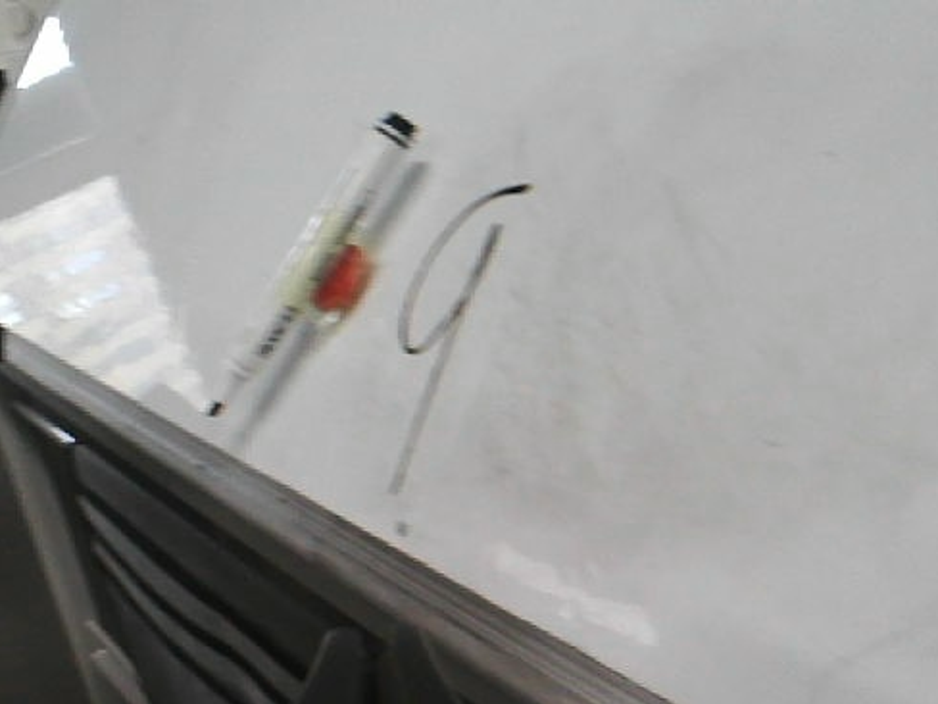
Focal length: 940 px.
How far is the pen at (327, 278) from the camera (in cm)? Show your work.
True size ~ 3.2 cm
Opposite edges: (288, 254), (356, 297)
Apparent size = sqrt((356 - 288)**2 + (297 - 254)**2) = 80 px
Distance = focal length * true size / apparent size = 940 * 3.2 / 80 = 37.6 cm
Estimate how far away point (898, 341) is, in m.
0.23
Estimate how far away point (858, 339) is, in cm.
23.1
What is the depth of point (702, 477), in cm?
24.8
